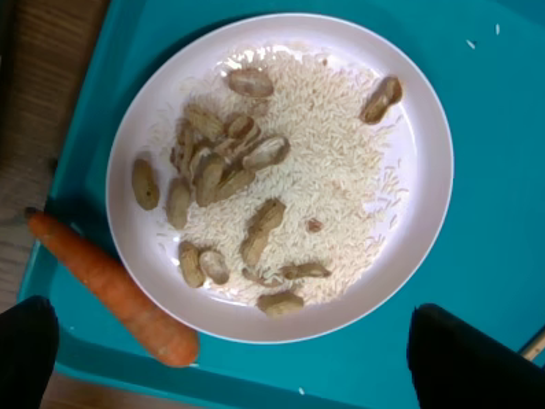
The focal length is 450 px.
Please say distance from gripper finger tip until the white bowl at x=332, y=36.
16.8 cm away.
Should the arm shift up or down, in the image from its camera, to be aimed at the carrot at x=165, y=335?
Direction: down.
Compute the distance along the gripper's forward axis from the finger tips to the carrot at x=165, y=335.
The carrot at x=165, y=335: 10.7 cm.
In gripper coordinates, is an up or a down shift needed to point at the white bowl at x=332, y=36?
Move up.
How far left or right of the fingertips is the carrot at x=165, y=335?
3.7 cm left, roughly.
